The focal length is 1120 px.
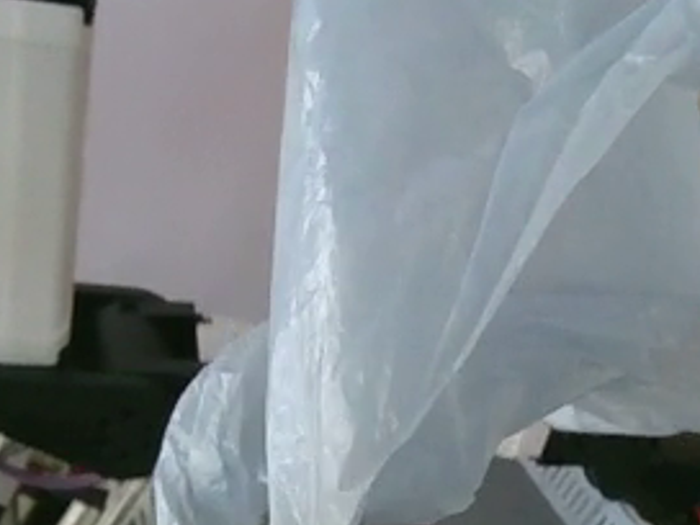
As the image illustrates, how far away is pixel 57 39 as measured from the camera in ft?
1.529

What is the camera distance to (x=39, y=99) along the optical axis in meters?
0.478

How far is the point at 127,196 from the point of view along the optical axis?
33.44 inches

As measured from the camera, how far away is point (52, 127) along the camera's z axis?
486mm

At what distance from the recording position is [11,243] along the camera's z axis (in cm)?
50.6

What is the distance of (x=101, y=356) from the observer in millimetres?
555

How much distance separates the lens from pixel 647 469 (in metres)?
0.715

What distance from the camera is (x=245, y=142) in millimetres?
860

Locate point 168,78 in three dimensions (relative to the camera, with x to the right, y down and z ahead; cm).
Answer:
(-13.2, -13.2, 82.4)

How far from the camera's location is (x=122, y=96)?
0.821 metres
